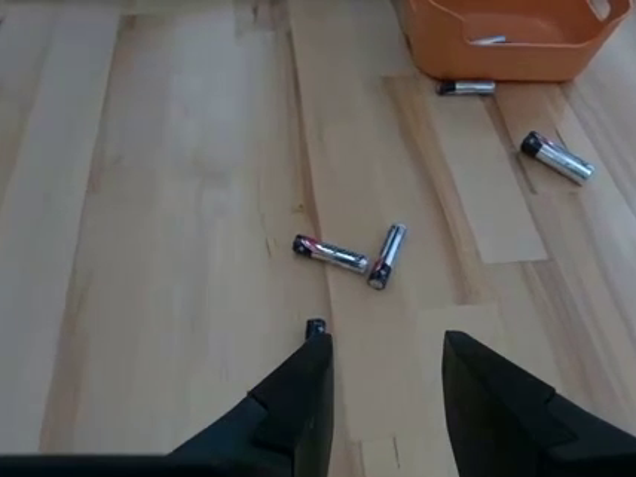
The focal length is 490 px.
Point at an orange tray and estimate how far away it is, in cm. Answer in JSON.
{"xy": [556, 31], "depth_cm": 41.4}
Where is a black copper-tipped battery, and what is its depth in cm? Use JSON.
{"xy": [381, 272], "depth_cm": 26.8}
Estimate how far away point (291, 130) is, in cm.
33.4
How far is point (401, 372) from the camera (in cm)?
24.6
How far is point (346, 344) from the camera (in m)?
0.252
